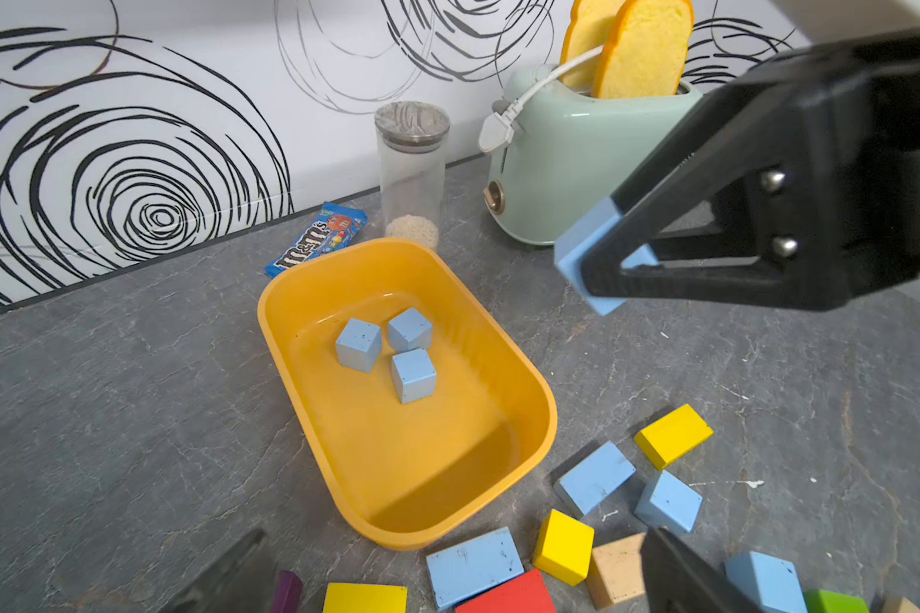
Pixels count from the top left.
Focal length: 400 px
- hey which is nearer the gripper tips, the toaster at [567, 164] or the tray at [432, 464]?
- The fingertips lie closer to one of the toaster at [567, 164] and the tray at [432, 464]: the tray.
- Check whether the blue building blocks at [413, 375] lies right of the TCP.
- No.
- If the gripper moves 30 cm in the direction it points, is it still short of the blue building blocks at [413, 375], or not?
- No.
